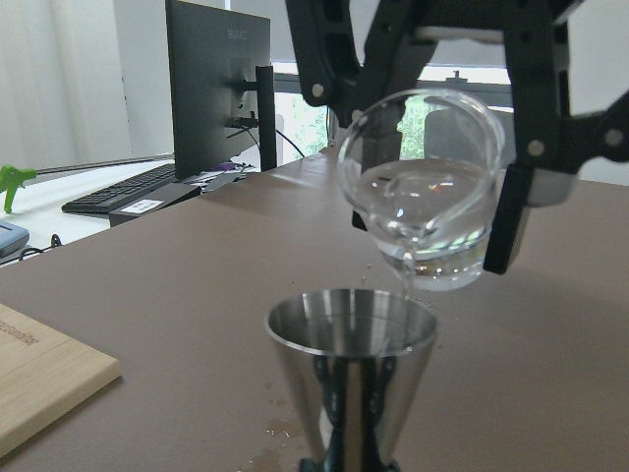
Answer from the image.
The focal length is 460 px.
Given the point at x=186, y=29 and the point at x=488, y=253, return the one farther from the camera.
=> The point at x=186, y=29
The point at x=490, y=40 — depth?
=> 152 mm
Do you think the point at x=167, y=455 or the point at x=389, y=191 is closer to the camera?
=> The point at x=389, y=191
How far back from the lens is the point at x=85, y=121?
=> 2354 mm
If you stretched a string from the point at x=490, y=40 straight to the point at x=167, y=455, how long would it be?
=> 328 mm
